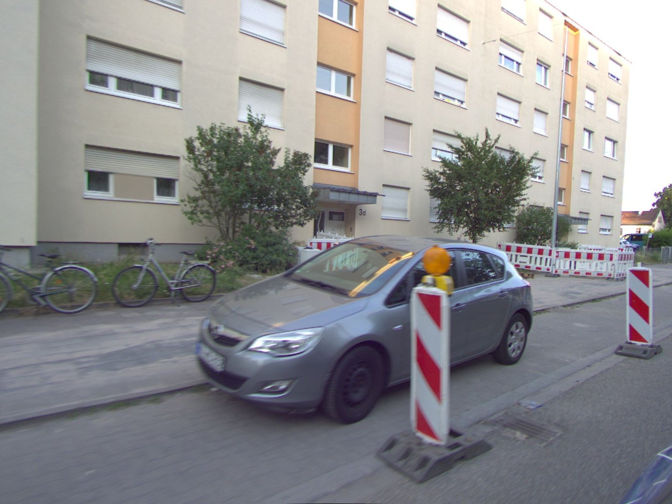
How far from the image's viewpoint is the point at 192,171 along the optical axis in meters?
12.7

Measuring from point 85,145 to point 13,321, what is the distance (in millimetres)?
6911

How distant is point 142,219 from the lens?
39.4 ft

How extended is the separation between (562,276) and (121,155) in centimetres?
1530

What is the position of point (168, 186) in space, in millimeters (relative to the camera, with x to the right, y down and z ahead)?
(-5213, -1965, 12942)

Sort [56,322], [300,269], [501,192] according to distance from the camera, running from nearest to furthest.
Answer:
1. [300,269]
2. [56,322]
3. [501,192]

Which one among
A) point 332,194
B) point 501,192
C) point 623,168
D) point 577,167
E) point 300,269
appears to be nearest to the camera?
point 300,269

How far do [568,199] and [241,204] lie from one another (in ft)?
78.9

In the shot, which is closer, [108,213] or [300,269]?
[300,269]

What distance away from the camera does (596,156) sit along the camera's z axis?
29112mm

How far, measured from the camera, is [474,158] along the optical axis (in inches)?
623

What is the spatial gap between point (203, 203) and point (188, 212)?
166 centimetres

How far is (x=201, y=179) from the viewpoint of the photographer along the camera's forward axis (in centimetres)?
1239

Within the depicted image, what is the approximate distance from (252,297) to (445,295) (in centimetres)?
190

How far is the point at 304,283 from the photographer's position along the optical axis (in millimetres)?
4035

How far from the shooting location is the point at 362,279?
412cm

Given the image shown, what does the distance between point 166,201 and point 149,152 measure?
1.41m

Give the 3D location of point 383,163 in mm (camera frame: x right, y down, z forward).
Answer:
(1961, -3542, 17318)

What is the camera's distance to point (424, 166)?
15880mm

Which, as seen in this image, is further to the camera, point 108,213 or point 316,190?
point 316,190

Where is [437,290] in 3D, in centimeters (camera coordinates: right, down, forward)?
(101, 37, 413)

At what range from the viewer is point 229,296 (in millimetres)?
4038
